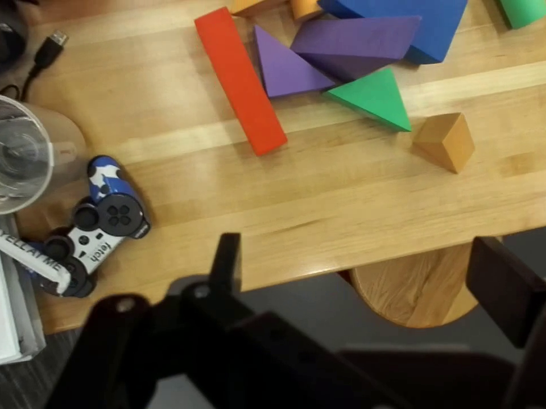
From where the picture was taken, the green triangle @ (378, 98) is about 0.45 meters away.
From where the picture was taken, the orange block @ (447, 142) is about 0.43 meters away.
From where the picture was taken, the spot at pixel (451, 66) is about 0.49 meters away.
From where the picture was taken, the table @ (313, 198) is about 0.50 meters away.
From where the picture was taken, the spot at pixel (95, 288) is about 0.49 meters away.
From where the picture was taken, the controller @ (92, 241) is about 0.44 meters away.
